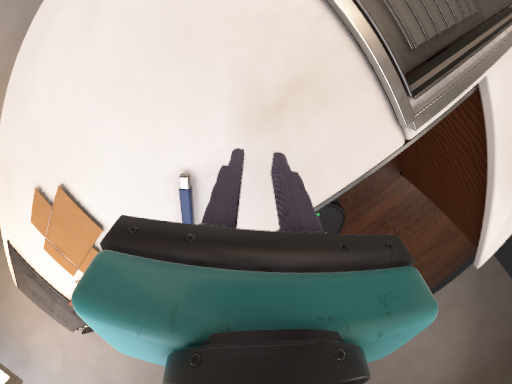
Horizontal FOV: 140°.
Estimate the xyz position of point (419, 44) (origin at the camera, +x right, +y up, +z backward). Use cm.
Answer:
(30.9, 27.9, -23.8)

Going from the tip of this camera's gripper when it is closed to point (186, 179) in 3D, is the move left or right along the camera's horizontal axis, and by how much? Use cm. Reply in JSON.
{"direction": "left", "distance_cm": 10.1}

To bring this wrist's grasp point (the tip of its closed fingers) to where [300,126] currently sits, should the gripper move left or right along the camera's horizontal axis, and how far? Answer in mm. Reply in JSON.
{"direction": "right", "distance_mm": 57}

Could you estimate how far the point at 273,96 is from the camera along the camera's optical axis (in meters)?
0.245

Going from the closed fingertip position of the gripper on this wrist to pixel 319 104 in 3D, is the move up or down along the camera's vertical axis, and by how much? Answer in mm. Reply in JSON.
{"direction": "up", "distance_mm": 84}

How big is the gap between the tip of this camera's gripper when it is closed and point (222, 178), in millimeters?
74

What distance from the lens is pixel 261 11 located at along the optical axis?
188mm

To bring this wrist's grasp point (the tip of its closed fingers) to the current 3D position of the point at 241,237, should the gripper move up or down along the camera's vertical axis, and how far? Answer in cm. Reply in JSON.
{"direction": "down", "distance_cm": 4.7}

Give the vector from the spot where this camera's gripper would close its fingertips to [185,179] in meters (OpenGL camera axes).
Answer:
(-0.103, -0.012, -0.081)

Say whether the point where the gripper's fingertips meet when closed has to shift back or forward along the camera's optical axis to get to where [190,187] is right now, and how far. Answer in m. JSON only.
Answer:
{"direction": "forward", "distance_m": 0.095}

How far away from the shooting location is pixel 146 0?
167mm

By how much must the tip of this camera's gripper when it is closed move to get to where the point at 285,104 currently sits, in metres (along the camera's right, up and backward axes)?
(0.036, 0.082, -0.044)

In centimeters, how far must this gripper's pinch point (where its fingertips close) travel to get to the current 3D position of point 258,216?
14.9

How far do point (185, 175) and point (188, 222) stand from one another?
3.21 inches

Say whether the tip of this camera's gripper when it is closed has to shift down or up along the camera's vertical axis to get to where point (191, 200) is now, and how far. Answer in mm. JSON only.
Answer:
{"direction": "down", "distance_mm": 43}

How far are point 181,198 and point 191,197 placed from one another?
16 millimetres

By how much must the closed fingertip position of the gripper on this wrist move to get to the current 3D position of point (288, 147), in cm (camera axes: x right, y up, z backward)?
(4.3, 3.1, -7.4)

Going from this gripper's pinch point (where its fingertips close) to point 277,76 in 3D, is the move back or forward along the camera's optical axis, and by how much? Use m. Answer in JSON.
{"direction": "forward", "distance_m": 0.026}

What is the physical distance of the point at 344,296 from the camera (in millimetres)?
55
